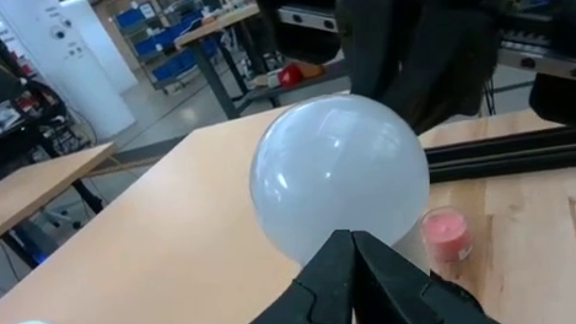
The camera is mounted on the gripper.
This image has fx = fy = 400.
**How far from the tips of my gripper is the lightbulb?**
Distance is 1.2 inches.

